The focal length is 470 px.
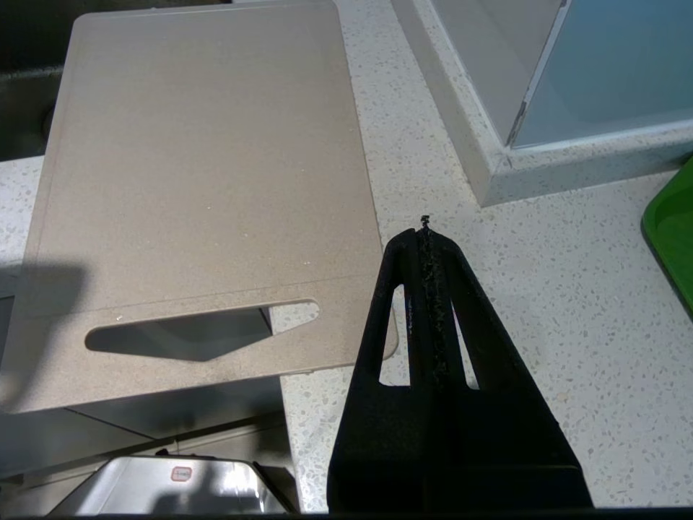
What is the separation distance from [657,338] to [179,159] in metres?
0.372

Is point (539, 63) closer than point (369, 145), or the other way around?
point (539, 63)

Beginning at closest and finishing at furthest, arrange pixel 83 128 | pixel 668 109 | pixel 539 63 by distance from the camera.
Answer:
pixel 539 63, pixel 668 109, pixel 83 128

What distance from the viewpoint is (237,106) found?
0.402 metres

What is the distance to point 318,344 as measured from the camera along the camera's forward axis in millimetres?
298

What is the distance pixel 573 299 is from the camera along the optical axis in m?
0.306

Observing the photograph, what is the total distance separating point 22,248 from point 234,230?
15.2 cm

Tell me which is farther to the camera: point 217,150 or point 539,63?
point 217,150

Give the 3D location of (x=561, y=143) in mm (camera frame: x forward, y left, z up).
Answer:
(322, -153, 83)

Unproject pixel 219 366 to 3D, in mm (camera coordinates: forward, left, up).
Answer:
(294, 79, -67)

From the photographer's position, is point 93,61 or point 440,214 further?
point 93,61

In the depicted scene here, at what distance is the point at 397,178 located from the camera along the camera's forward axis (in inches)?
14.16

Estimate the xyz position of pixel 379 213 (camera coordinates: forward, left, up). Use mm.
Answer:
(344, -24, 34)

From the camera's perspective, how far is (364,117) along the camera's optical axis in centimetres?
39.3

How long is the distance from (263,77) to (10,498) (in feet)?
3.772

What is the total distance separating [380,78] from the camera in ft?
1.367

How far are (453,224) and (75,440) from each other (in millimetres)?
799

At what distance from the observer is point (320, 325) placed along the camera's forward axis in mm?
303

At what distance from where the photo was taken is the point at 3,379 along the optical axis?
30.0 cm

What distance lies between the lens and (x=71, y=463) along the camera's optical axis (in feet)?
3.322

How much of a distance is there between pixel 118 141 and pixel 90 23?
163 mm

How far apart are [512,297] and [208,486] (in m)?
0.726

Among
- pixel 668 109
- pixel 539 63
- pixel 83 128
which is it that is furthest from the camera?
pixel 83 128
